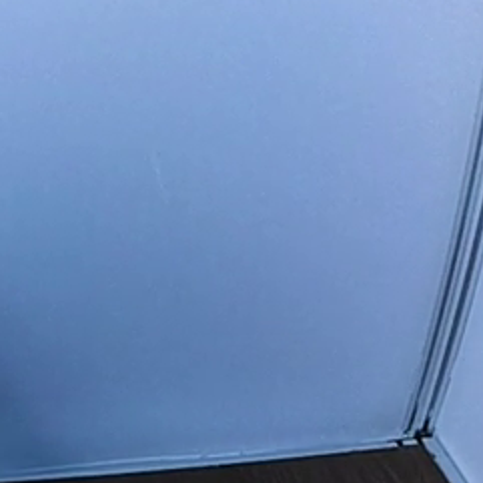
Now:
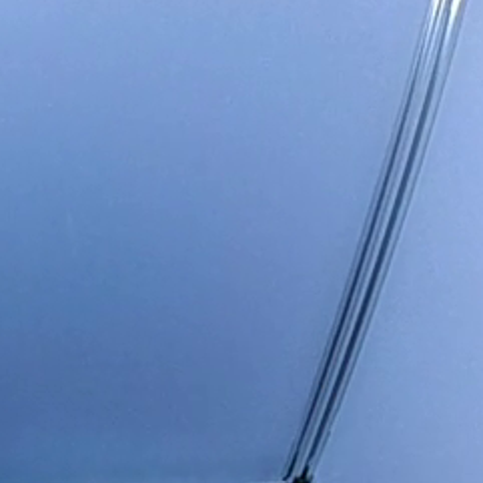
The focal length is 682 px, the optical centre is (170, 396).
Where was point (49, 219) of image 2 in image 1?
[136, 169]
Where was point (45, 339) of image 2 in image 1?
[143, 299]
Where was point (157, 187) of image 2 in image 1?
[247, 126]
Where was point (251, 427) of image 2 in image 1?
[367, 379]
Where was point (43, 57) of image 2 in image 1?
out of view
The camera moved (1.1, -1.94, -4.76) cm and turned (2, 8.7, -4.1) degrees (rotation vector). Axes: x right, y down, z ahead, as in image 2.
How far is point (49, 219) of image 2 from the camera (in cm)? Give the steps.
Match in image 1: (136, 169)
Lens distortion: too large to triangulate
Depth by eye ≈ 66.3 cm
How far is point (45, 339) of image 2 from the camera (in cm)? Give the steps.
Match in image 1: (143, 299)
Lens distortion: small
Corrected for the turn = (143, 299) rotated by (-2, -8.7, 4.1) degrees = (45, 316)
Disparity in y = 316 − 339 = -23 px
Pixels from centre = 316 − 396 = -80 px
Depth = (focal length × move down − pixels from centre × move ahead) / disparity = (682 × (-1.94) − (-80) × (-4.76)) / (-23) = (-1323.08 − 380.8) / (-23) = -1703.88 / (-23) = 74.1 cm
